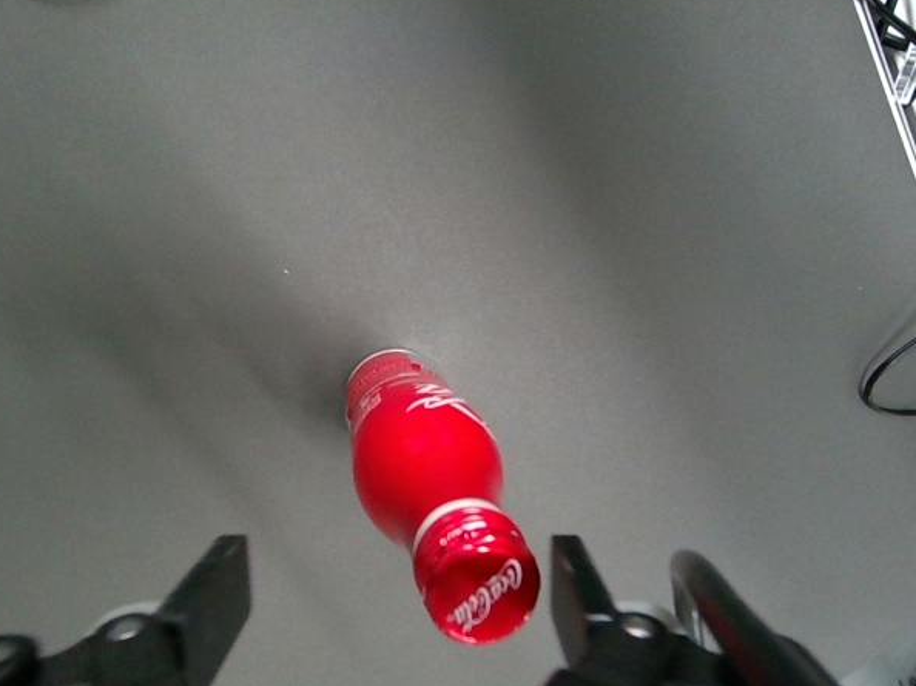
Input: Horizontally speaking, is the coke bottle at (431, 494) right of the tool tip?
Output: yep
